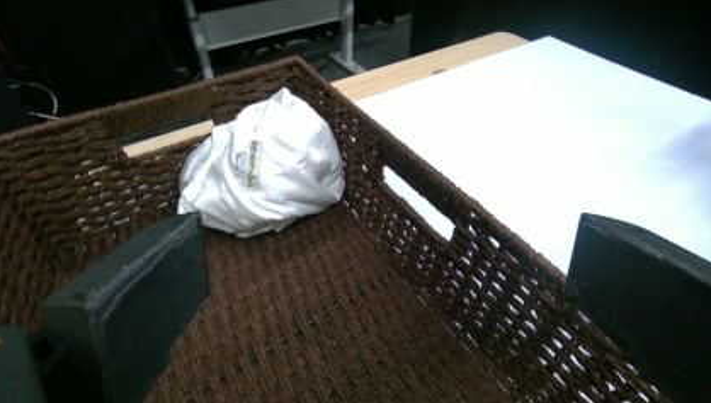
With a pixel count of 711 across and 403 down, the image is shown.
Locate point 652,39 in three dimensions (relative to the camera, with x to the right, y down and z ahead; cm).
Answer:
(56.1, -30.6, 69.5)

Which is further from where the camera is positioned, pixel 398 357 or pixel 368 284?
pixel 368 284

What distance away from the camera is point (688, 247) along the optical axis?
0.35m

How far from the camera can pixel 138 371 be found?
6.2 centimetres

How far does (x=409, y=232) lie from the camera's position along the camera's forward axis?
0.29m

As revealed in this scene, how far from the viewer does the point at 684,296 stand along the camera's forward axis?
65 mm

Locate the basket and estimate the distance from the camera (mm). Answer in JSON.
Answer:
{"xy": [351, 322], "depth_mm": 284}

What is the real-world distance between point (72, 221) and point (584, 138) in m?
0.57

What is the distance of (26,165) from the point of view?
271 millimetres

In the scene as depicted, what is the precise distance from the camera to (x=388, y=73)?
613 mm

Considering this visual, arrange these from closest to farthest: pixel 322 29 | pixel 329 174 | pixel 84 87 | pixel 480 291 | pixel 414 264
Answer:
pixel 480 291 < pixel 414 264 < pixel 329 174 < pixel 84 87 < pixel 322 29

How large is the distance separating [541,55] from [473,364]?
0.59m

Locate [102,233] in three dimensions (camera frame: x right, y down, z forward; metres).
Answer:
(-0.233, 0.030, 0.335)

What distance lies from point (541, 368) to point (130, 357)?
0.747ft

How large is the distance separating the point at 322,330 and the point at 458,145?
0.952 ft

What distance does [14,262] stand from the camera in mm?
246

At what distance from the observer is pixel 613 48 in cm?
76.0

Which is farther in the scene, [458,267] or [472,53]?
[472,53]
